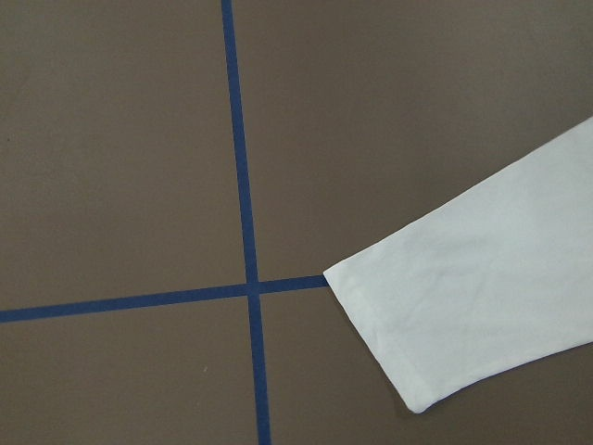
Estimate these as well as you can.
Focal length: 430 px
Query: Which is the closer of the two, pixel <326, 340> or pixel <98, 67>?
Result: Pixel <326, 340>.
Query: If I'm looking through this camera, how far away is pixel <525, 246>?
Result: Around 14.1 inches.
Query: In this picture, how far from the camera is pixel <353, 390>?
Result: Around 13.3 inches.
